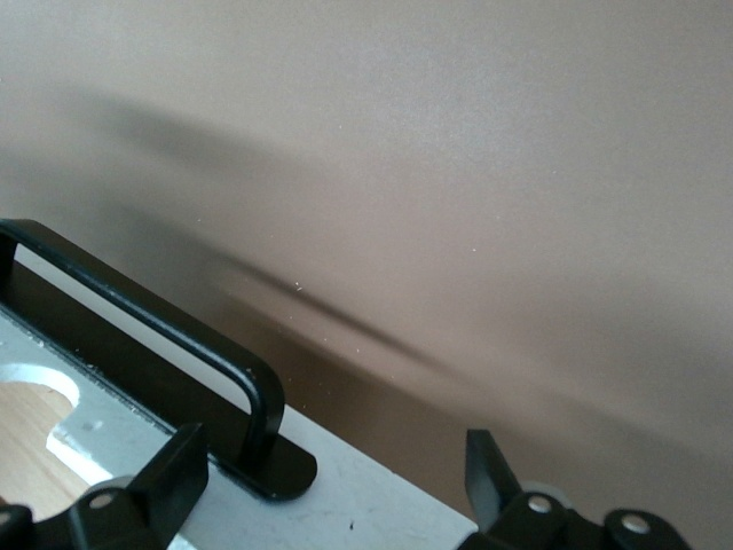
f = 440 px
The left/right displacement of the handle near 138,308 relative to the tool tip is 2.8 inches to the left.
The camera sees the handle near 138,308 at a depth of 6.1 inches.
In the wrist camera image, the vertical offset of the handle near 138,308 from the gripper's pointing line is 1.9 inches up.
